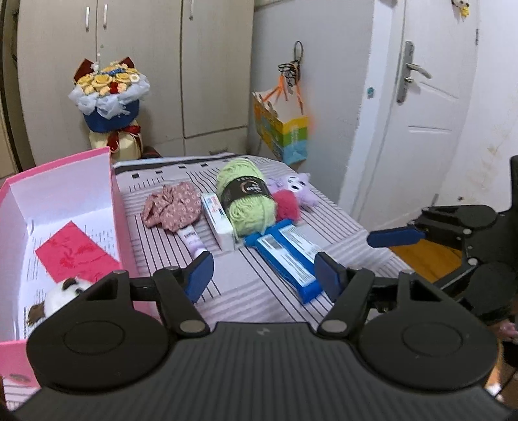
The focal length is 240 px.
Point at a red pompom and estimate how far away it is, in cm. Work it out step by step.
Position in the image: (288, 209)
Opposite edges: (283, 189), (288, 218)
Size in pixels = sqrt((288 - 283)^2 + (218 - 189)^2) = 29 px
Physical size ≈ 4.9 cm
Distance = focal length * physical size / size in pixels = 240 * 4.9 / 29 = 40.6 cm
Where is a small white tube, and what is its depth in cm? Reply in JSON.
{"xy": [187, 234], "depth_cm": 32.7}
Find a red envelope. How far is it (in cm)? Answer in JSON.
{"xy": [69, 255], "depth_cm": 26.0}
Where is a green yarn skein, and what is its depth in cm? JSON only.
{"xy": [251, 214], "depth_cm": 32.1}
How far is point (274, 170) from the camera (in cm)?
53.7
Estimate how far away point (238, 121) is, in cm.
119.0
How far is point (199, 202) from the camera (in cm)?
34.6
